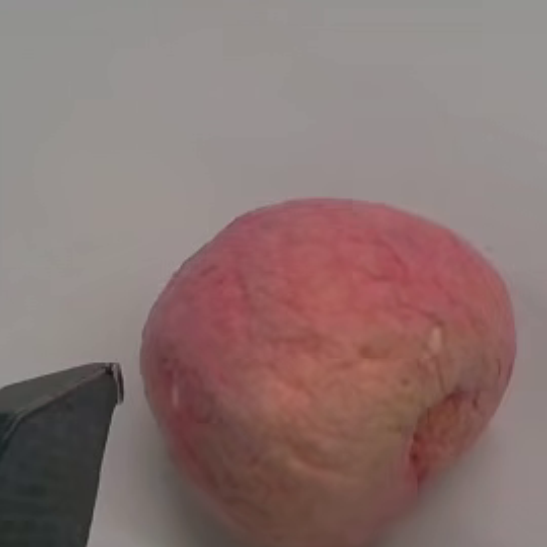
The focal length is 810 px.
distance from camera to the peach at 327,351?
0.118 m

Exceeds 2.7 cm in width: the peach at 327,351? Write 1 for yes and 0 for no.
1

